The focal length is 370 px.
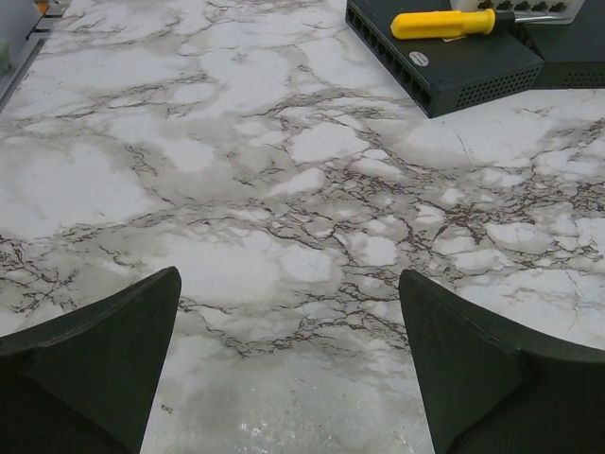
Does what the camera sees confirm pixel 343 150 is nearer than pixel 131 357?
No

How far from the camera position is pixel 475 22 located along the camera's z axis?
30.0cm

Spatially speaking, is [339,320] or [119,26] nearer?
[339,320]

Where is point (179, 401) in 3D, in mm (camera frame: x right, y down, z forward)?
(-63, 85, 184)

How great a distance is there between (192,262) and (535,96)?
30.4cm

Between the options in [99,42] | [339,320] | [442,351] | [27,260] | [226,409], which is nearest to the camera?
[442,351]

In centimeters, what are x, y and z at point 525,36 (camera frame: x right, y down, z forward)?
(19.0, -16.9, 31.7)

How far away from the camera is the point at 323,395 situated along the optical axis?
18.5 centimetres

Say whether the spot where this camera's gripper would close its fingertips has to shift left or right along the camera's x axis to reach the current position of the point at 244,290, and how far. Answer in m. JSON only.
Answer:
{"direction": "left", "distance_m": 0.029}

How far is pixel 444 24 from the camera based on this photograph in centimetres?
29.9

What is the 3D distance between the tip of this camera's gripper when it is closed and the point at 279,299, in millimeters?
67

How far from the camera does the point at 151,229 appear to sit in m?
0.24

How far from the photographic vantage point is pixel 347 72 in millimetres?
327

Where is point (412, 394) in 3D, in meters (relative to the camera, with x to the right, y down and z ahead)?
(0.054, 0.082, 0.185)

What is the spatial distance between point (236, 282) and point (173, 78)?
0.21 meters

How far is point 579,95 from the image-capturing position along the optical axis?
30.8 cm

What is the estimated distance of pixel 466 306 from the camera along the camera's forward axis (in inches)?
4.03

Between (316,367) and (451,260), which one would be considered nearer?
(316,367)

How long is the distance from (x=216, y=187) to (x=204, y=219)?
2.7 cm

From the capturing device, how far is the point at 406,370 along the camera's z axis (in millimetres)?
191

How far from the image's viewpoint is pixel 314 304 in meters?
0.21

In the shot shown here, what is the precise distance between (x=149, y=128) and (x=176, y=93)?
45mm

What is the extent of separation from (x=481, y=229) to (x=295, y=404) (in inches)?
6.15

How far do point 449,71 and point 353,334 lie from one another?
0.22m

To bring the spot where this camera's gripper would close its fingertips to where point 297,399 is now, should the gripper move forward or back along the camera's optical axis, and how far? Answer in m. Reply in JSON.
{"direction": "forward", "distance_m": 0.035}

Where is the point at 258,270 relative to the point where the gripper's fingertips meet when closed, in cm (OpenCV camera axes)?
(-2.2, 0.4, 7.4)

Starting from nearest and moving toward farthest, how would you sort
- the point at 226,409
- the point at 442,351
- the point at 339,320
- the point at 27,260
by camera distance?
1. the point at 442,351
2. the point at 226,409
3. the point at 339,320
4. the point at 27,260
